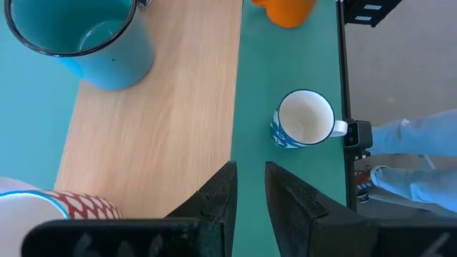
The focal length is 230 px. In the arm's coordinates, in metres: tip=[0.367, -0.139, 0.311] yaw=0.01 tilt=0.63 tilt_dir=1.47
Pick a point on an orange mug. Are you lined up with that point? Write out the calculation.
Orange mug: pixel (288, 11)
Spot straight below the gripper: (222, 189)
Gap right in the picture ≈ 0.119 m
Gap up in the picture ≈ 0.329 m
Picture right, in the arm's axes = (cos(yaw), sin(yaw)) = (cos(0.01), sin(0.01)) = (1.000, 0.010)
Picture up, in the arm's axes = (-sin(yaw), cos(yaw)) = (-0.010, 1.000)
Move = gap right × picture right + gap up × picture up = 0.119 × (1.000, 0.010) + 0.329 × (-0.010, 1.000) = (0.116, 0.330) m
Target = tip + move = (0.367, -0.139) + (0.116, 0.330) = (0.483, 0.191) m
Distance to move = √(0.116² + 0.330²) = 0.350 m
Lined up (within 0.02 m)? 0.350 ≥ 0.02, so no
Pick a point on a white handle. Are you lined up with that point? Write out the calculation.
White handle: pixel (340, 128)
Spot straight below the gripper: (222, 189)
Gap right in the picture ≈ 0.168 m
Gap up in the picture ≈ 0.084 m
Picture right, in the arm's axes = (cos(yaw), sin(yaw)) = (cos(0.01), sin(0.01)) = (1.000, 0.010)
Picture up, in the arm's axes = (-sin(yaw), cos(yaw)) = (-0.010, 1.000)
Move = gap right × picture right + gap up × picture up = 0.168 × (1.000, 0.010) + 0.084 × (-0.010, 1.000) = (0.167, 0.086) m
Target = tip + move = (0.367, -0.139) + (0.167, 0.086) = (0.534, -0.053) m
Distance to move = √(0.167² + 0.086²) = 0.188 m
Lined up (within 0.02 m)? 0.188 ≥ 0.02, so no
